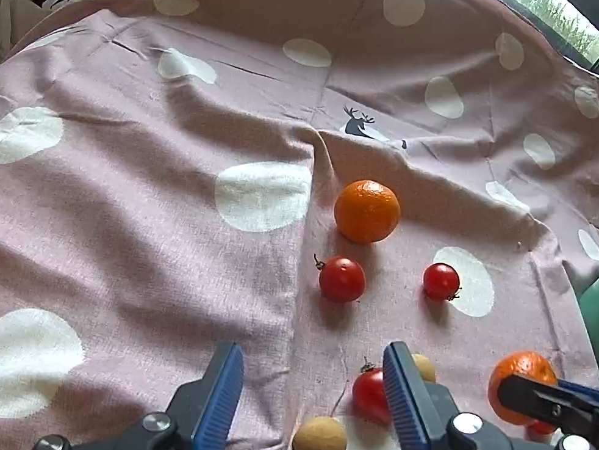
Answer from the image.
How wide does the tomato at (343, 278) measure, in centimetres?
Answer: 2.8
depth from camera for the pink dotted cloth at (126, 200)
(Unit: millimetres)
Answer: 207
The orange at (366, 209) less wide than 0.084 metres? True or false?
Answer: true
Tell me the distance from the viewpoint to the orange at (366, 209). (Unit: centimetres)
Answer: 25.4
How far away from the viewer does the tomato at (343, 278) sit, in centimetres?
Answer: 22.8
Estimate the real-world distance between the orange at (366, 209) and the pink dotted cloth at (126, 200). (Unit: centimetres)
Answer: 15.8
